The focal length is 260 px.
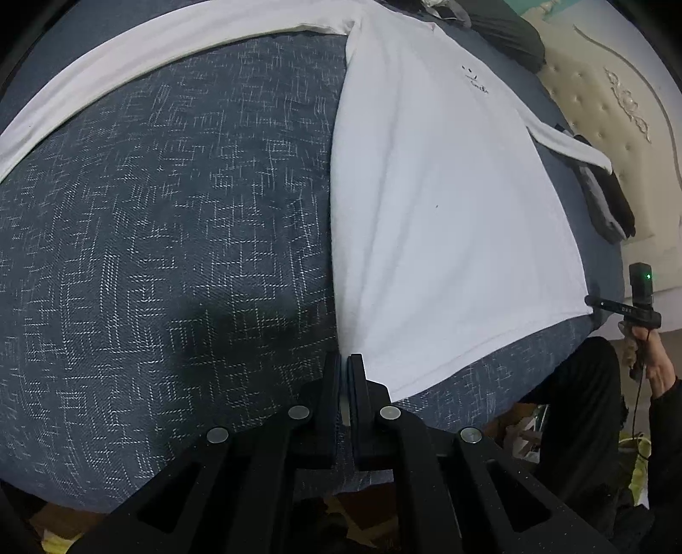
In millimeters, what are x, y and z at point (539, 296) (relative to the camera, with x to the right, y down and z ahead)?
(236, 10, 249)

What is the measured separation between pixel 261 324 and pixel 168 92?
0.561 ft

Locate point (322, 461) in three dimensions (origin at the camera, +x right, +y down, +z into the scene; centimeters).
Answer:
(-0.5, 4.7, 6.1)

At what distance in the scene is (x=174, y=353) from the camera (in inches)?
3.85

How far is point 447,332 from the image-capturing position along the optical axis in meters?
0.16

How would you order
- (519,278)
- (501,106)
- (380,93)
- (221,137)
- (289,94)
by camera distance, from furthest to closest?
(501,106) > (519,278) > (380,93) > (289,94) > (221,137)

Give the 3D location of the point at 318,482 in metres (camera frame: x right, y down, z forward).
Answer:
(-0.012, 0.100, 0.108)

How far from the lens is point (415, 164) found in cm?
18.1

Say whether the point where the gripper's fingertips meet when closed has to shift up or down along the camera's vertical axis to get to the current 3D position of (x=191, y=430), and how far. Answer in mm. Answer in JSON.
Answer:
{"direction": "down", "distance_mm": 31}

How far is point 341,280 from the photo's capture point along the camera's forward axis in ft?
0.45

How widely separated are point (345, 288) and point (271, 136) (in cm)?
10.4

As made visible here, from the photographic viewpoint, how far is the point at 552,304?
0.834 feet

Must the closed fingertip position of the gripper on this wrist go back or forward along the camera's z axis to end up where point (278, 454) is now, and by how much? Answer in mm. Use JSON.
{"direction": "back", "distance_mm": 75}

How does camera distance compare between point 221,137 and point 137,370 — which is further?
point 221,137

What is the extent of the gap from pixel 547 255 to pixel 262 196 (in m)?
0.34

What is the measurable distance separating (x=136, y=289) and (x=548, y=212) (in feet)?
1.49

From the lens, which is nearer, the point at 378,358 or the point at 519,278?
the point at 378,358

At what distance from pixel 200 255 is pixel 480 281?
20.3cm

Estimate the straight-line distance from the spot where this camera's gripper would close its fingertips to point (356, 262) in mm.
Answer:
50

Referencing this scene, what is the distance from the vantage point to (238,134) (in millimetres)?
131

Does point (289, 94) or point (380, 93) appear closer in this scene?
point (289, 94)

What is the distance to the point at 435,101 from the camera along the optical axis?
220 millimetres

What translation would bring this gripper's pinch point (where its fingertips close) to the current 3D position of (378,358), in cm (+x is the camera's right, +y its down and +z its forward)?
(2.0, 0.3, 0.6)

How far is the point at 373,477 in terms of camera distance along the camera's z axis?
120 millimetres

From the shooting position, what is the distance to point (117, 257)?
3.62 inches

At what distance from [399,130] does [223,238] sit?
6.30 inches

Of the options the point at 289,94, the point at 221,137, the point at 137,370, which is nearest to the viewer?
the point at 137,370
